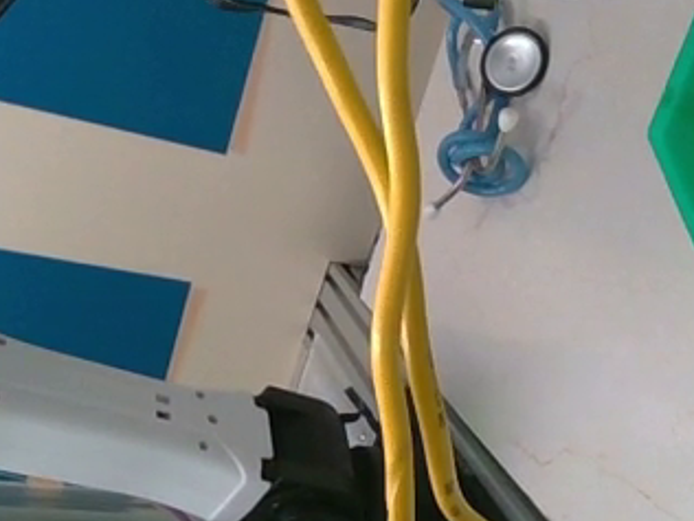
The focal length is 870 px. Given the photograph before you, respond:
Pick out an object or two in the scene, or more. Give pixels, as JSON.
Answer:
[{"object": "yellow cable", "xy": [394, 212]}]

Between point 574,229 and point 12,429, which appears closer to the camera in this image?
point 12,429

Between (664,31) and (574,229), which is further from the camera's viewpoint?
(574,229)

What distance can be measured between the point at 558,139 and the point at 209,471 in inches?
11.15

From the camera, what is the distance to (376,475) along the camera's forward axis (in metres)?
0.525

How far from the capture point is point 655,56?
1.500 ft

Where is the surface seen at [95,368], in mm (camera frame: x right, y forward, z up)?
(-130, 452, -56)

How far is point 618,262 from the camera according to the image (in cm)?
45.3

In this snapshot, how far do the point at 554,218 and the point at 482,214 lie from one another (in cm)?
8.4

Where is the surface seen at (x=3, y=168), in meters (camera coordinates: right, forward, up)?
(-0.277, 0.713, 0.074)

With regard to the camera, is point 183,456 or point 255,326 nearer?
point 183,456

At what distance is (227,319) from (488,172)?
1.186 feet

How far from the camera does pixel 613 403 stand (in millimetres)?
435

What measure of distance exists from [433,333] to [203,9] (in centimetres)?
32.2

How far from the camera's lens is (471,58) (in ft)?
2.108

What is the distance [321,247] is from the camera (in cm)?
82.4

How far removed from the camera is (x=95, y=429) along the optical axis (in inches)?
16.77

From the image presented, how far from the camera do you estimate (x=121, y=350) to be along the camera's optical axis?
2.647 feet
